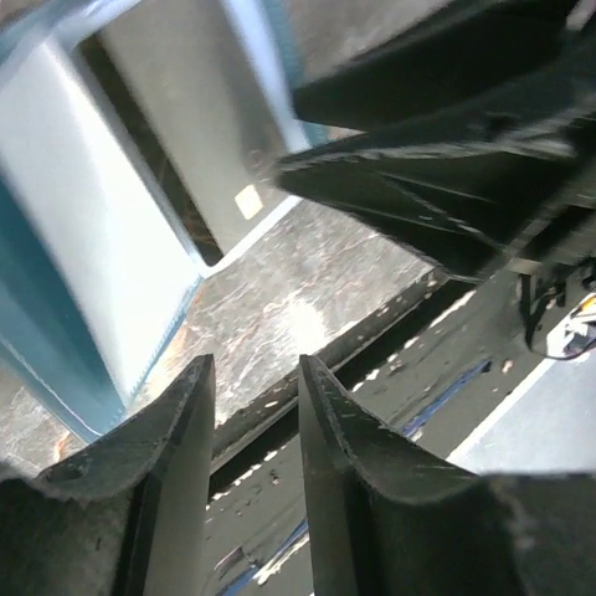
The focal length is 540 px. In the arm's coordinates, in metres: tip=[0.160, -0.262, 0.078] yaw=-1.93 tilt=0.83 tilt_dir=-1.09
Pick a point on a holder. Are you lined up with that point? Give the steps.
Holder: at (40, 247)
Where the gripper would land if lowered straight down: (164, 315)
Gap right in the picture ≈ -0.039 m
Gap up in the picture ≈ 0.029 m
Picture right, in the arm's axes = (cos(yaw), sin(yaw)) = (cos(-1.93), sin(-1.93)) = (-0.352, -0.936)
Picture up, in the arm's axes = (-sin(yaw), cos(yaw)) = (0.936, -0.352)
Move = gap right × picture right + gap up × picture up = -0.039 × (-0.352, -0.936) + 0.029 × (0.936, -0.352) = (0.041, 0.026) m
New position = tip + move = (0.160, -0.262) + (0.041, 0.026) = (0.201, -0.236) m
Length of the move = √(0.041² + 0.026²) = 0.049 m
Lined up (within 0.02 m)? 0.049 ≥ 0.02, so no
